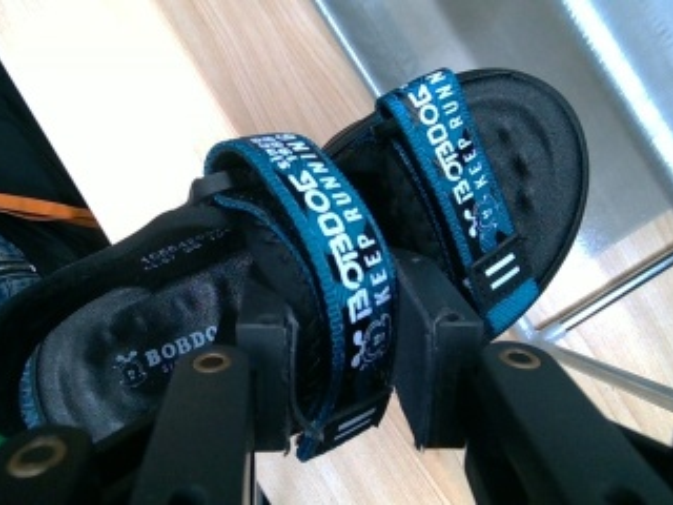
Give a pixel on a sandal, and its distance along the optical axis in mm.
=> (276, 285), 86 mm
I want to know how far the spot at pixel (28, 179) is from the spot at pixel (547, 402). Reply in plain English.
=> Somewhere around 443 mm.
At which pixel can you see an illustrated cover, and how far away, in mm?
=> I can't see the illustrated cover here.
